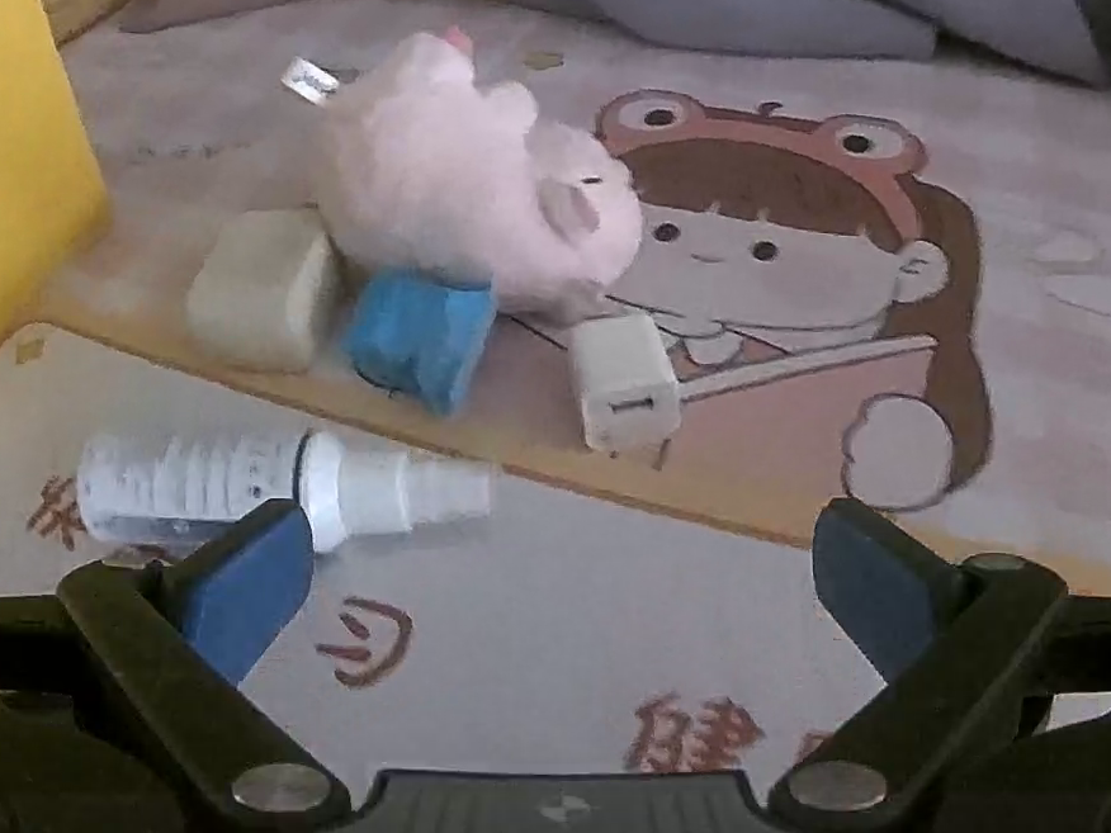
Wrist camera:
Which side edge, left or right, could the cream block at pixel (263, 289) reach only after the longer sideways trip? Right
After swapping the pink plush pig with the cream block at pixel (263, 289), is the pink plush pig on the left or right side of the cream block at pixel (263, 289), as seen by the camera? Left
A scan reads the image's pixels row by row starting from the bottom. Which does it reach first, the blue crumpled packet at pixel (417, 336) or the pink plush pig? The blue crumpled packet
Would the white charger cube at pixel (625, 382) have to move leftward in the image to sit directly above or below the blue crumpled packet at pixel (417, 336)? Yes
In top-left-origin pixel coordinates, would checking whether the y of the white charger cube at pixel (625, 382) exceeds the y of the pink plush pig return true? Yes
